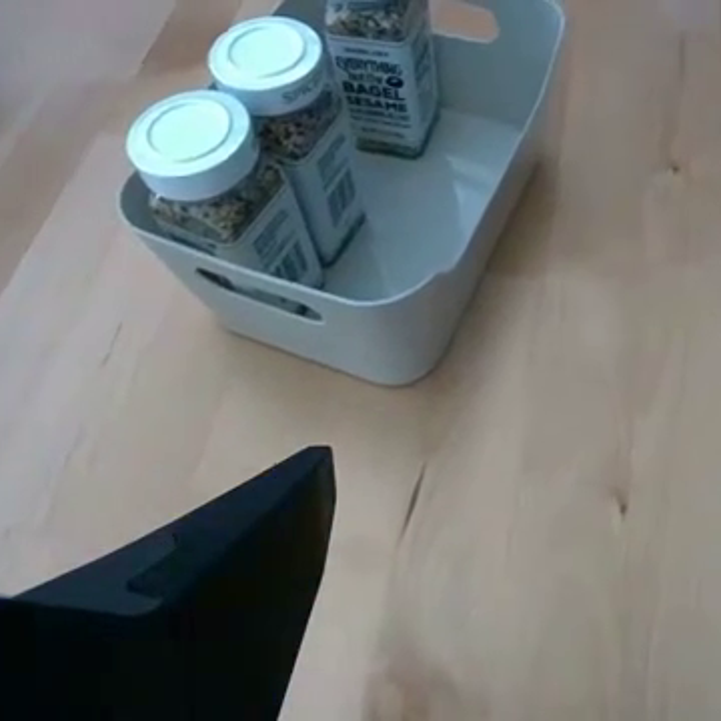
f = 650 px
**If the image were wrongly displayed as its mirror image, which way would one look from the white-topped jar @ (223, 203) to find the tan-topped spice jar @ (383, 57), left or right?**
left

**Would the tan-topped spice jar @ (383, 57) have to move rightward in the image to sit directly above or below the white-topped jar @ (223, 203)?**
no

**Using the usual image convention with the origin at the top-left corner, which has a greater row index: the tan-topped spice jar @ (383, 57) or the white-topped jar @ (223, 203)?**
the white-topped jar

